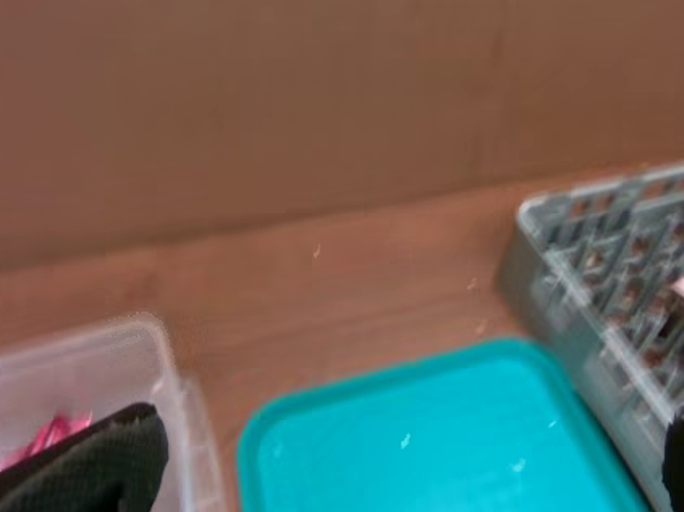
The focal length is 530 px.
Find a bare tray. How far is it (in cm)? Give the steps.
Position in the image: (416, 423)
Edges: (241, 437), (603, 437)
Span in pixels = 603 - 241 = 362 px
Physical span ~ 31.3 cm
Depth = focal length * physical span / span in pixels = 530 * 31.3 / 362 = 45.8 cm
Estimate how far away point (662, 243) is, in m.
0.624
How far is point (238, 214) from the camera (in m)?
0.615
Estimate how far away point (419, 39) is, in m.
0.531
